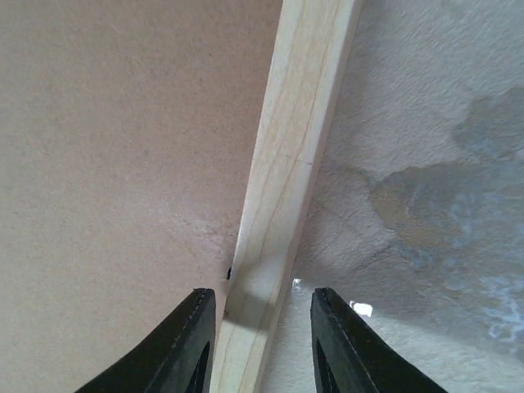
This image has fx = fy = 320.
Query: State the lateral offset of the board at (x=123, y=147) with respect to the gripper tips.
Result: left: 4.9 centimeters
Query: Looking at this frame, how far are the fingertips from the rail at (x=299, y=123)?
Result: 5.4 centimeters
Query: On the wrist camera, does the arm need to shift up or down to be pointed dead at the board?
Result: up
